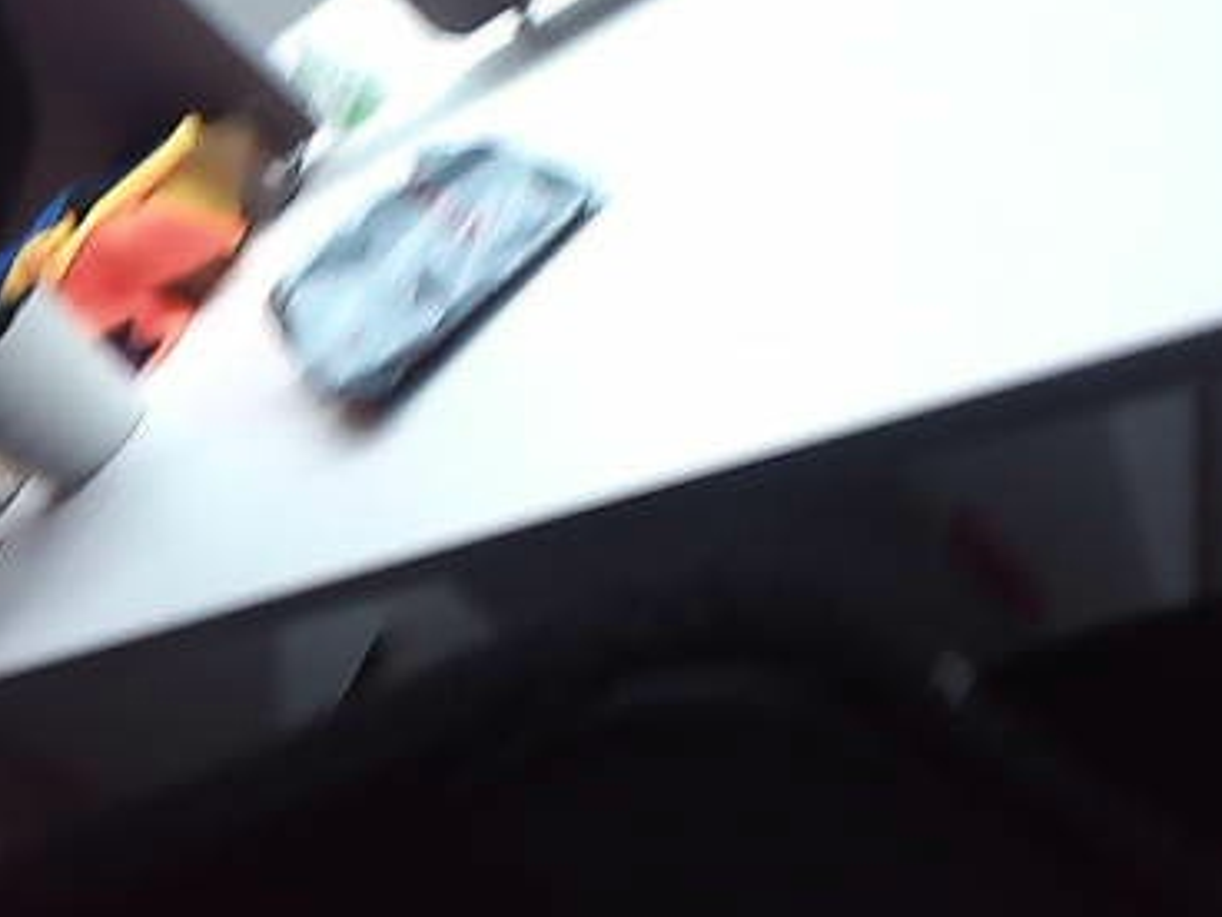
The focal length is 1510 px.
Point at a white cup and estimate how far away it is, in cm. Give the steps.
Pixel: (38, 390)
Edges: (3, 455), (88, 336)
Size in the image = √((88 - 3)² + (455 - 336)²) = 146 px
Actual size ≈ 13.4 cm
Distance = focal length × actual size / size in the image = 1510 × 13.4 / 146 = 138.6 cm
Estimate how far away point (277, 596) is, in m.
0.89
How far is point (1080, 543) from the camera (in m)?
1.28
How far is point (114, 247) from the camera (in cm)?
165.1
